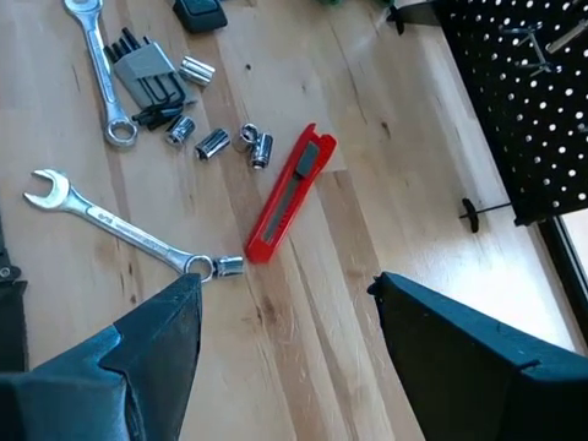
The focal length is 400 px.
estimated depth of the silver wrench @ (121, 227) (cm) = 28.0
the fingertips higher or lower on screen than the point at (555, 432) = higher
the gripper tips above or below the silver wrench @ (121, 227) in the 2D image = below
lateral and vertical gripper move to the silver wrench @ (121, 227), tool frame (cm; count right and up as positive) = [-10.6, -4.6]
